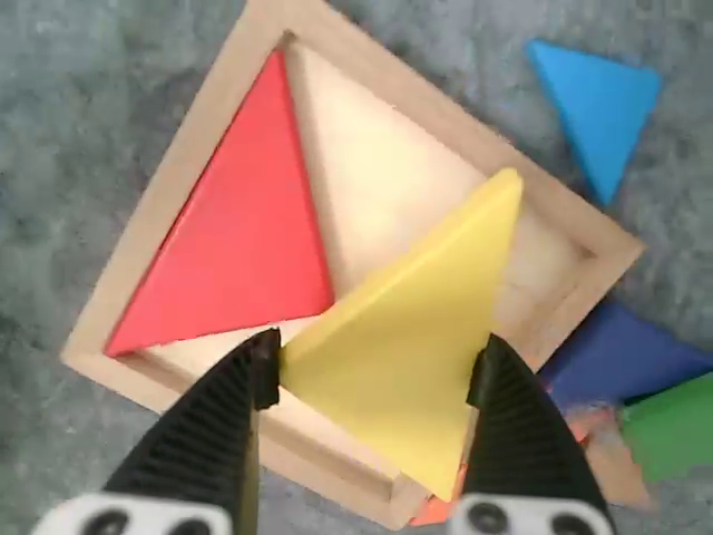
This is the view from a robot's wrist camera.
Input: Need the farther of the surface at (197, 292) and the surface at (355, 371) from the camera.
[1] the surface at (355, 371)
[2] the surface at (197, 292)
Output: [2]
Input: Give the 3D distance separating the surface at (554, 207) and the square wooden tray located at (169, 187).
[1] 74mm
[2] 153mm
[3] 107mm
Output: [3]
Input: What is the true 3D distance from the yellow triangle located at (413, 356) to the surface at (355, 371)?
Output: 15mm.
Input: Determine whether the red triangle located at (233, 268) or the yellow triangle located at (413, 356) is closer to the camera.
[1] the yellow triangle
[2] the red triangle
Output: [1]
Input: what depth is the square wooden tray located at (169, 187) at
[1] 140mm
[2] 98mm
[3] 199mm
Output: [1]
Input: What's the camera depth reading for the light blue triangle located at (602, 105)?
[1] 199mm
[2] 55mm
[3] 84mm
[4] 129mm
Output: [4]
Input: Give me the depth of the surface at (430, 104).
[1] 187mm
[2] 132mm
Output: [2]
